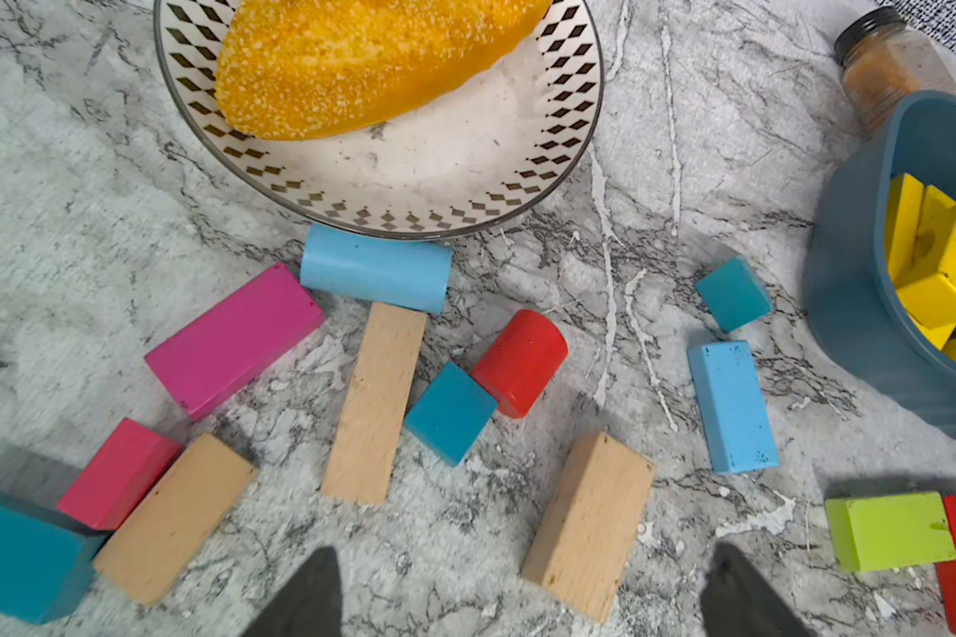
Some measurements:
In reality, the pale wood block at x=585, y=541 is 1.4 inches wide.
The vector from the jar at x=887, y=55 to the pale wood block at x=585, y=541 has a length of 13.4 inches.
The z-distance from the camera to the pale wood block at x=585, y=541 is 8.5 inches.
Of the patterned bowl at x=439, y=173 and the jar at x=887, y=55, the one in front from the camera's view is the patterned bowl.
